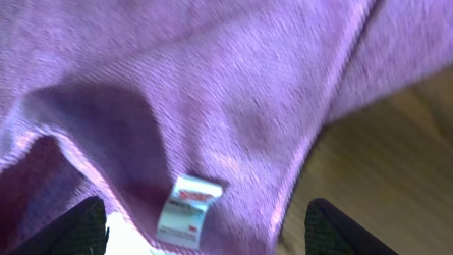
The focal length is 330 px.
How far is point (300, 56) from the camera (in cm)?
14.4
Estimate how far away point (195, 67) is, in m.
0.156
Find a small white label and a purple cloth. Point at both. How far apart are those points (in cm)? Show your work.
Small white label: at (195, 194), depth ≈ 16.1 cm
Purple cloth: at (204, 34), depth ≈ 15.7 cm
Difference in the image plane ≈ 7.7 cm
Depth difference = 16.1 - 15.7 = 0.4 cm
Straight-line distance = sqrt(difference in the image plane^2 + depth difference^2) = sqrt(7.7^2 + 0.4^2) = 7.7 cm
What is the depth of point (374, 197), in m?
0.150
